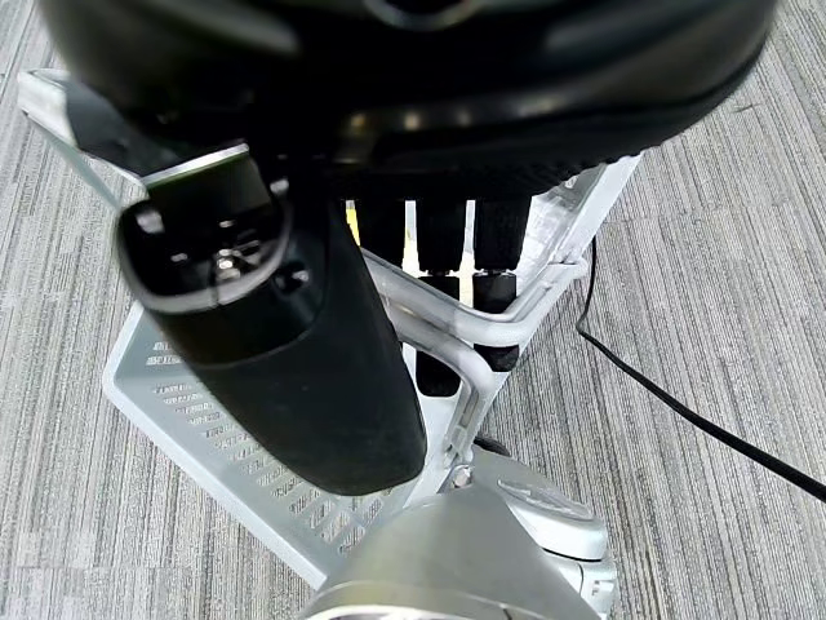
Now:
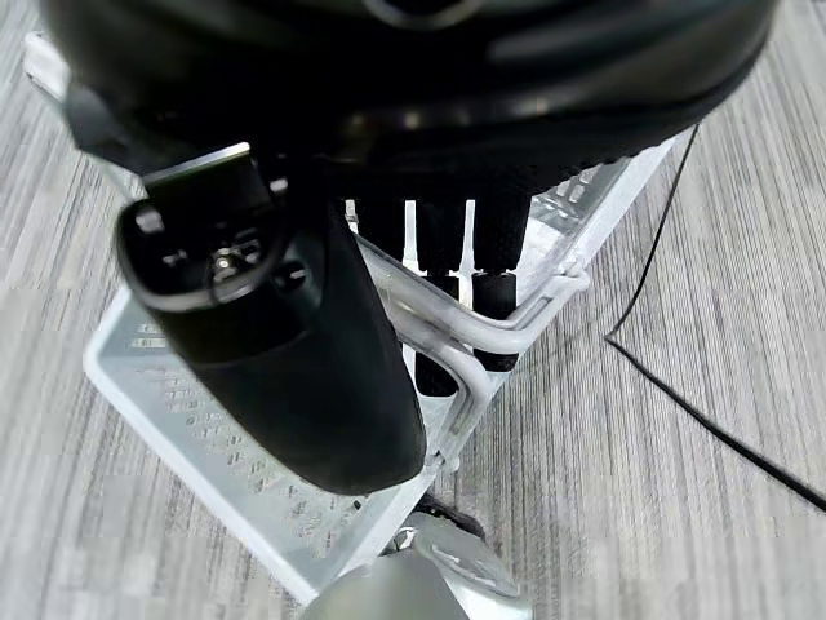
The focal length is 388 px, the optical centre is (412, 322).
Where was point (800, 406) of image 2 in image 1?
[679, 324]
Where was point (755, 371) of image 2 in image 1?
[631, 297]
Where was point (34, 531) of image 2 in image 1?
out of view
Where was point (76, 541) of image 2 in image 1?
[31, 525]
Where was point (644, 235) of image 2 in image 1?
hidden
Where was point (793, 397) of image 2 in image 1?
[671, 317]
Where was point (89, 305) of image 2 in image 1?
[32, 320]
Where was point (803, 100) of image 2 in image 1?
hidden
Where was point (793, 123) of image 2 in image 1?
hidden
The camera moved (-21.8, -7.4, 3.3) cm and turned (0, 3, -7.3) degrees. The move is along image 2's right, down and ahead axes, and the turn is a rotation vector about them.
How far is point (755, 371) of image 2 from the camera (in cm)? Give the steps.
In image 1: (631, 297)
Lens distortion: small
Without the rotation = (631, 297) rotated by (0, -3, 7.3) degrees = (606, 324)
Parallax in x = 606 − 755 = -149 px
Pixels from centre = 606 − 412 = 194 px
Depth = (focal length × move right − pixels from centre × move ahead) ÷ parallax = (388 × (-21.8) − 194 × 3.3) ÷ (-149) = (-8458.4 − 640.2) ÷ (-149) = -9098.6 ÷ (-149) = 61.1 cm
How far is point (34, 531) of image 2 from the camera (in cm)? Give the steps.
In image 1: out of view, so can't triangulate
Estimated depth ≈ 60.0 cm
